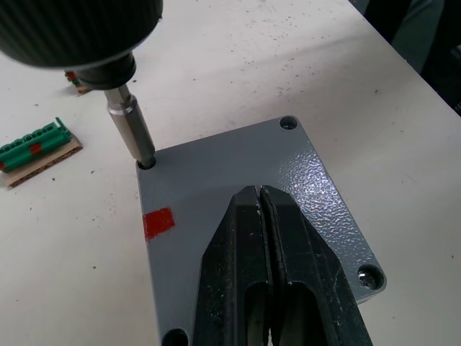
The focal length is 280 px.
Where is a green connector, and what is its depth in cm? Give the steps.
Position in the image: (47, 138)
Opposite edges: (26, 135), (38, 156)
Size in the image = √((38 - 26)² + (156 - 135)²) = 24 px
Actual size ≈ 1.6 cm
Distance = focal length × actual size / size in the image = 280 × 1.6 / 24 = 18.7 cm
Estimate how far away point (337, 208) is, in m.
0.102
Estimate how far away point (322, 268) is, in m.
0.062
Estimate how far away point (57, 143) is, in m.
0.193
